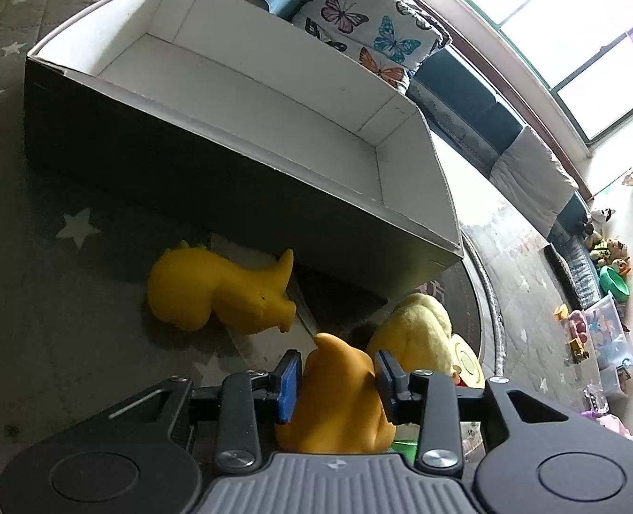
The point at (349, 23) lies at roughly 123.5 centimetres from the camera.
Measured from the camera, the point at (537, 13) is 167.4 centimetres away.
As for the point at (569, 394) and the point at (327, 379), the farther away is the point at (569, 394).
From where the picture was taken, the point at (107, 418) is about 6.7 centimetres away.
Between the point at (266, 100) and the point at (134, 324), the greater distance from the camera belongs to the point at (266, 100).
Measured point to point, the point at (134, 324) and the point at (537, 13) are 289.6 centimetres apart.
The real-world distance between the point at (107, 418) and the point at (569, 394) is approximately 54.8 centimetres.
